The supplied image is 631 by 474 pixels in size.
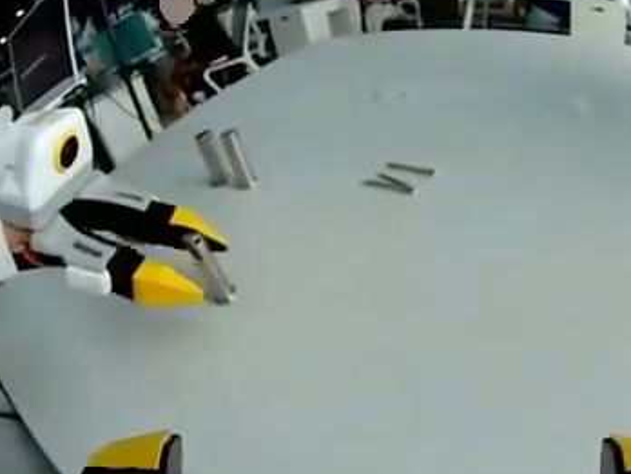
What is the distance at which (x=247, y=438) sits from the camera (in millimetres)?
191

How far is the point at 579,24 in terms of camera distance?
1.96m

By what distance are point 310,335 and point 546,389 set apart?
14.4cm

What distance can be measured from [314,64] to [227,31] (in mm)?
1968

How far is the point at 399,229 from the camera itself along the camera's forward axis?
0.29 metres

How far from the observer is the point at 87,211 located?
25.7cm

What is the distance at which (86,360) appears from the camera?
27.5cm

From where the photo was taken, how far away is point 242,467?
6.99 inches

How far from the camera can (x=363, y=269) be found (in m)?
0.27

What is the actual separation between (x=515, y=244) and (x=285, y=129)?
369 millimetres

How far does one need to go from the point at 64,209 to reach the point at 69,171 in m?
0.04

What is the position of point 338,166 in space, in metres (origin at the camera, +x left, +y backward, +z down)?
(-0.023, -0.402, -0.075)

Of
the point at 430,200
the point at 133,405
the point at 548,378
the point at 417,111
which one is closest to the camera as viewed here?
the point at 548,378

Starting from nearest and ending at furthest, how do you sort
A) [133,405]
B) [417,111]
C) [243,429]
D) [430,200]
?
[243,429]
[133,405]
[430,200]
[417,111]

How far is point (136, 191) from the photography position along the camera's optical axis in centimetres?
28.0

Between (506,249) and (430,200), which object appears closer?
(506,249)

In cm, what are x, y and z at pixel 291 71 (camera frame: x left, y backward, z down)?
(6.4, -82.6, -37.7)

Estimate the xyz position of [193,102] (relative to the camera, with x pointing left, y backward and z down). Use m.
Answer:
(0.783, -2.243, -0.844)

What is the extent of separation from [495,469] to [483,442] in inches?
0.63

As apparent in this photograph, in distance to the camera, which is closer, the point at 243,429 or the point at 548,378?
the point at 548,378

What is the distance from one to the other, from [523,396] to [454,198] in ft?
0.60

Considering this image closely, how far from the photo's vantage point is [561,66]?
21.68 inches
